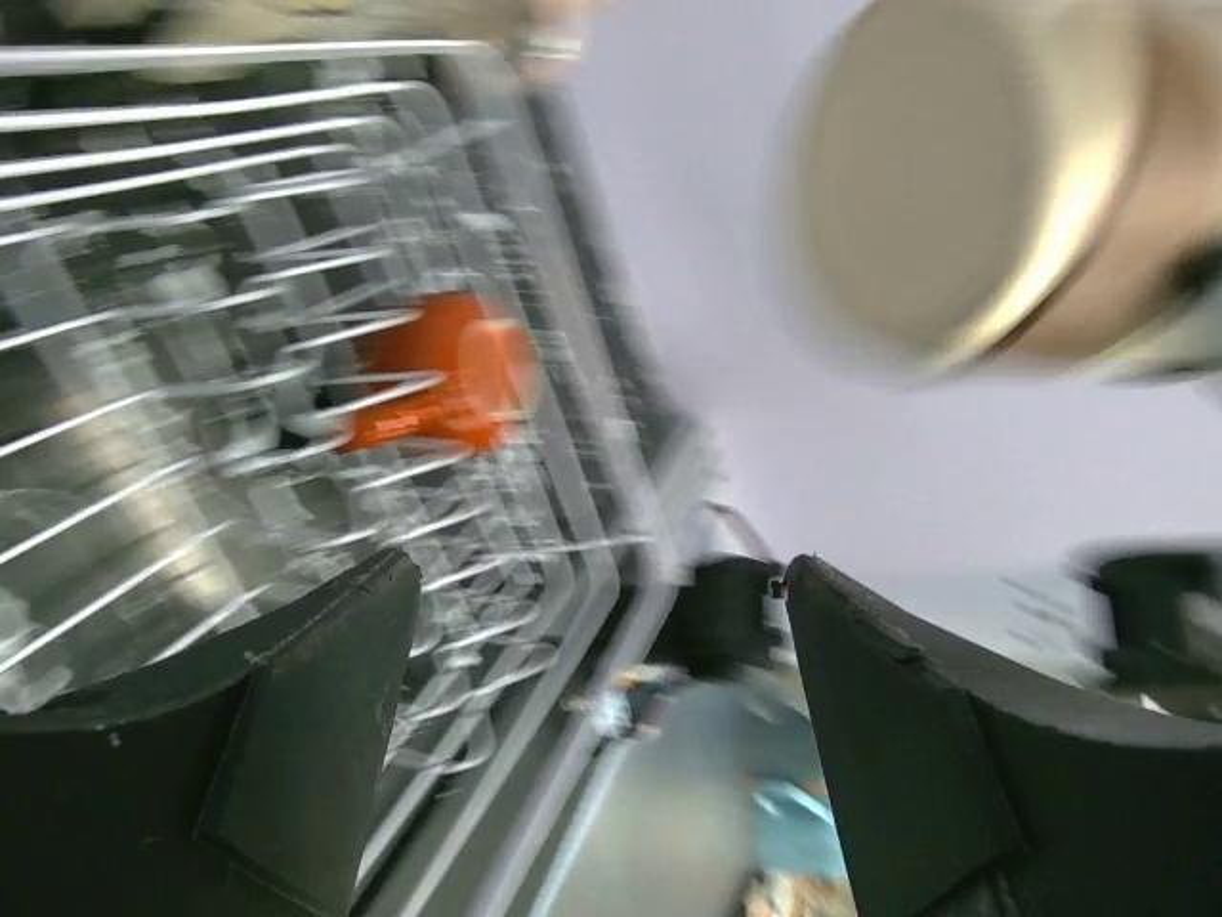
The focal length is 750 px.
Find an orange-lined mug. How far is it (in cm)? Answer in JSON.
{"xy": [461, 339], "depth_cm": 33.6}
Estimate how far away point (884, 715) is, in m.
0.096
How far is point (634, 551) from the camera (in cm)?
63.1
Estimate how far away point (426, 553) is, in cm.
42.8
